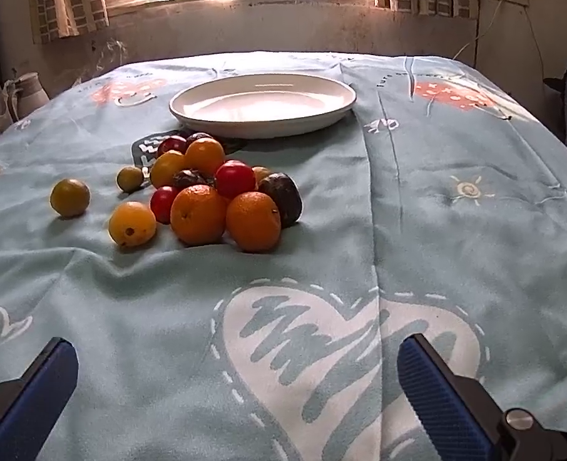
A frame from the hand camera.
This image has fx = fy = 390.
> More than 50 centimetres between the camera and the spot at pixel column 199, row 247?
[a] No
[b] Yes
a
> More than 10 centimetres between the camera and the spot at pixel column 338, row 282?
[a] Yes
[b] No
a
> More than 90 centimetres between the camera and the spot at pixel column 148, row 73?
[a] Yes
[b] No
b
